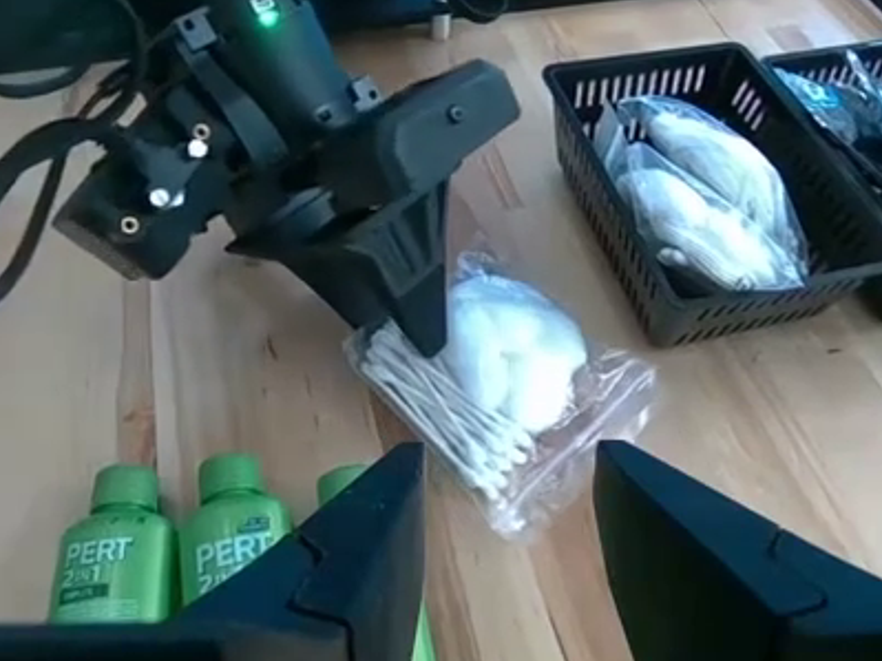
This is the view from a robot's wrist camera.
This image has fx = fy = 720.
Query: To guard the white packet at pixel <525, 394> against a sideways collision with the green bottle at pixel <113, 586>, on which side of the white packet at pixel <525, 394> should a bumper go, left or right?
1) left
2) right
Result: 1) left
Query: Which of the white packet at pixel <525, 394> or the green bottle at pixel <113, 586> leaves more empty space between itself and the top of the image?
1) the green bottle
2) the white packet
Result: 1) the green bottle
Query: Which side of the image centre is crowded by the green bottle at pixel <113, 586>, left or right?
1) left
2) right
Result: 1) left
Query: Once the picture is rotated 180 degrees, which would have the smaller top-origin y pixel value, the white packet at pixel <525, 394> or the green bottle at pixel <113, 586>?
1) the white packet
2) the green bottle
Result: 2) the green bottle
